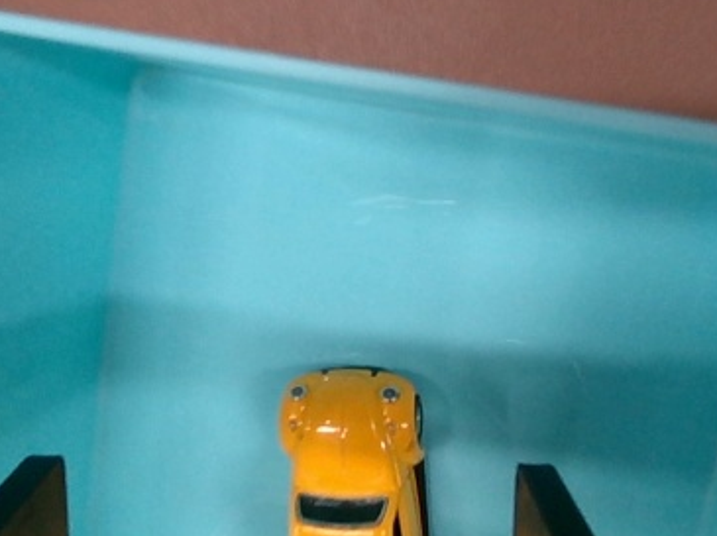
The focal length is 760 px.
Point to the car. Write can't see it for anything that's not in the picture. (360, 507)
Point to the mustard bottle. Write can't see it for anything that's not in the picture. can't see it
